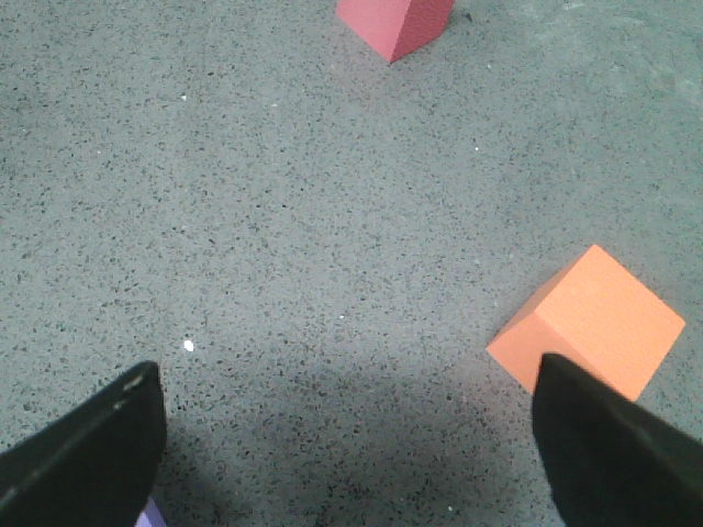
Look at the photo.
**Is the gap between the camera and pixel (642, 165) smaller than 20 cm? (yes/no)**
no

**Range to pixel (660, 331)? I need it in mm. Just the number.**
271

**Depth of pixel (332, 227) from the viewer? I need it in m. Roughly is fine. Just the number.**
0.33

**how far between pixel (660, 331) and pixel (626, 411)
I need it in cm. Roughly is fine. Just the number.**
21

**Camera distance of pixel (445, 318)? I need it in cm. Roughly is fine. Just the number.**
32

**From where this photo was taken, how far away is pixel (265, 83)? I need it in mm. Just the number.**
378

